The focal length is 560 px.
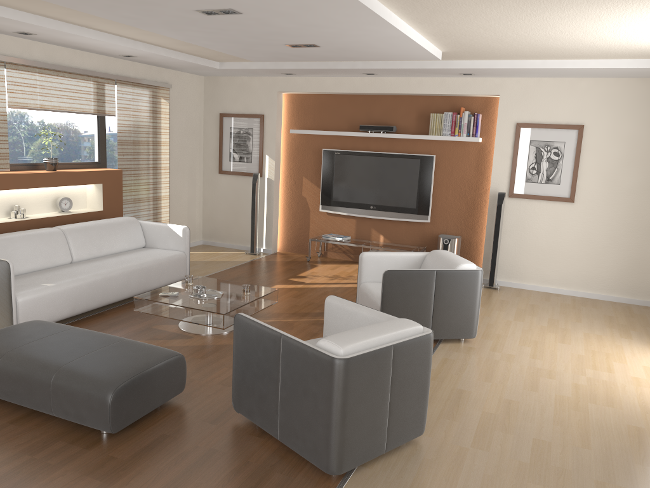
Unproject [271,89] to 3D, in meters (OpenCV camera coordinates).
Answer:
(-0.74, -2.17, 7.89)

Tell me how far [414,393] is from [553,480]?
82cm

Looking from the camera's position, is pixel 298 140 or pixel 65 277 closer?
pixel 65 277

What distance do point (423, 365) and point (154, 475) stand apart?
1.50m

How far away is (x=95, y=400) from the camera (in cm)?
301

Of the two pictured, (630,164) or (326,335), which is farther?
(630,164)

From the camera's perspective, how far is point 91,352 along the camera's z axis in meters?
3.38

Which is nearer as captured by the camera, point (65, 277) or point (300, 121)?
point (65, 277)

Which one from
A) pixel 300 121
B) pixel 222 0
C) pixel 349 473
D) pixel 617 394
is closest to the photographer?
pixel 349 473

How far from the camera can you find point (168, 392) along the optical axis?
11.2 feet

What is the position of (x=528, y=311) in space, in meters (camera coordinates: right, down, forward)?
(2.15, 0.72, 5.96)

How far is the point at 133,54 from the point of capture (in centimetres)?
634

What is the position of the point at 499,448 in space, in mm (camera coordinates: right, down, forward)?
(990, 1163, 3197)

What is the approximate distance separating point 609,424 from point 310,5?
3.26m

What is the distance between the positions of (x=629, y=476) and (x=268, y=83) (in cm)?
648

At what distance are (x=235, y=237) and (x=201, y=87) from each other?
226cm

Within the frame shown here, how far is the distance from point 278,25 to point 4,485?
342 cm

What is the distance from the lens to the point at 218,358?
430cm

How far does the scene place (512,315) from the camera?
579 cm

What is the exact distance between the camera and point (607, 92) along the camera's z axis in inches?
247

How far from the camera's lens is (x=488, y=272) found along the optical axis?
7082 millimetres

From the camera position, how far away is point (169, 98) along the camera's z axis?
765 cm

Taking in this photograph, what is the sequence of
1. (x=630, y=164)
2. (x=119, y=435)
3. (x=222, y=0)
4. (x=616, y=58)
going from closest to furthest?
(x=119, y=435) → (x=222, y=0) → (x=616, y=58) → (x=630, y=164)
